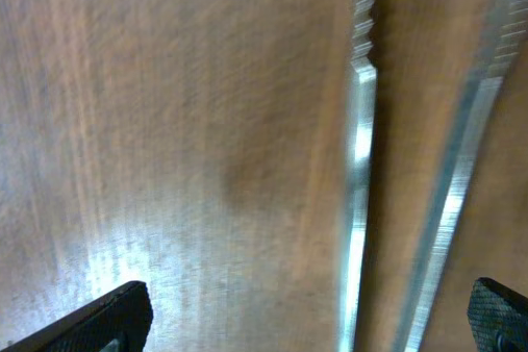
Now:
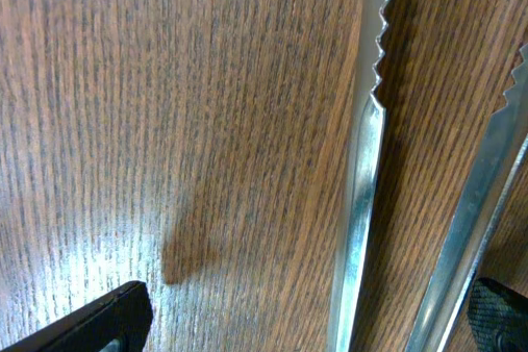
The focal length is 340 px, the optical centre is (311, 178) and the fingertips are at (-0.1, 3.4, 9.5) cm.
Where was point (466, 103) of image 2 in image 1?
[442, 65]
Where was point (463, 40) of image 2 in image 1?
[435, 12]
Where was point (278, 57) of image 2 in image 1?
[279, 38]
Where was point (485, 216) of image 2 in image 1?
[465, 163]
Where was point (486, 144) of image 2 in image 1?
[459, 99]
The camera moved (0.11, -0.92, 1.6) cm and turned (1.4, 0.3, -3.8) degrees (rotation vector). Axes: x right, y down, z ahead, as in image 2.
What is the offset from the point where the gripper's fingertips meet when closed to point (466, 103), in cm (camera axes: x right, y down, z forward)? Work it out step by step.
Same point in image 1: (442, 65)
Lens distortion: small
Corrected for the turn = (442, 65) rotated by (-1.4, -0.3, 3.8) degrees = (446, 83)
Shift in x = 446 − 466 = -20 px
Pixels from centre = 446 − 311 = 135 px
Depth = (focal length × move right − pixels from centre × move ahead) ÷ shift = (340 × 0.11 − 135 × 1.6) ÷ (-20) = (37.4 − 216) ÷ (-20) = -178.6 ÷ (-20) = 8.9 cm
Right of the camera = (x − centre x) × depth ÷ focal length = (466 − 311) × 8.9 ÷ 340 = 4.1 cm
Down from the camera = (y − centre y) × depth ÷ focal length = (103 − 178) × 8.9 ÷ 340 = -2.0 cm
Offset = (right, down, depth) − fingertips = (4.1, -2.0, 8.9) − (-0.1, 3.4, 9.5) = (4.2, -5.4, -0.6) cm
Between the fingers? no
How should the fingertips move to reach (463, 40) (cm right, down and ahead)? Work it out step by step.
Same point in image 1: (435, 12)
Lens distortion: small
Corrected for the turn = (435, 12) rotated by (-1.4, -0.3, 3.8) degrees = (442, 31)
Shift in x = 442 − 463 = -21 px
Pixels from centre = 442 − 311 = 131 px
Depth = (focal length × move right − pixels from centre × move ahead) ÷ shift = (340 × 0.11 − 131 × 1.6) ÷ (-21) = (37.4 − 209.6) ÷ (-21) = -172.2 ÷ (-21) = 8.2 cm
Right of the camera = (x − centre x) × depth ÷ focal length = (463 − 311) × 8.2 ÷ 340 = 3.7 cm
Down from the camera = (y − centre y) × depth ÷ focal length = (40 − 178) × 8.2 ÷ 340 = -3.3 cm
Offset = (right, down, depth) − fingertips = (3.7, -3.3, 8.2) − (-0.1, 3.4, 9.5) = (3.8, -6.7, -1.3) cm
Between the fingers? no
